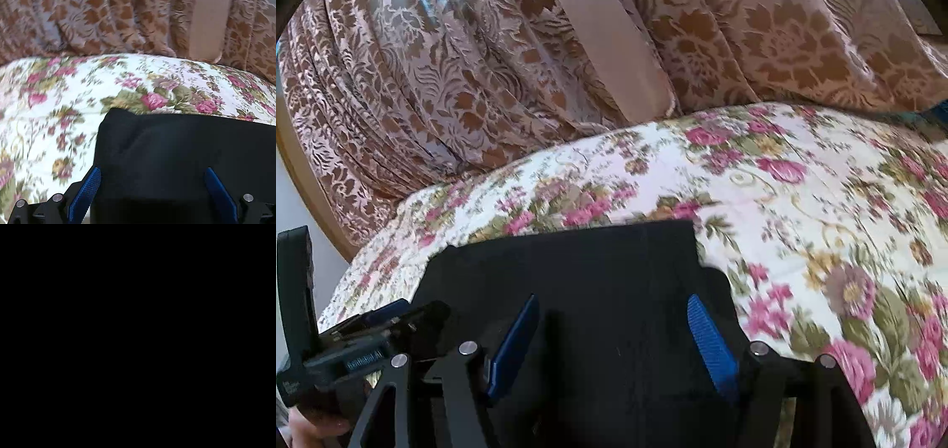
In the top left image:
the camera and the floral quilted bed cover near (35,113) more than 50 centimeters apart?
No.
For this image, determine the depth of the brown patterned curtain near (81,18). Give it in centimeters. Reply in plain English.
About 34.0 centimeters from the camera.
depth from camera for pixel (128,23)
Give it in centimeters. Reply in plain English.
Roughly 37.9 centimeters from the viewpoint.
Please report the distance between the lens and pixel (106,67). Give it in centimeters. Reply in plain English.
Estimated at 35.1 centimeters.
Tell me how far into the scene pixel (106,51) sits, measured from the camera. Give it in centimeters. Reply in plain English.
The depth is 45.4 centimeters.
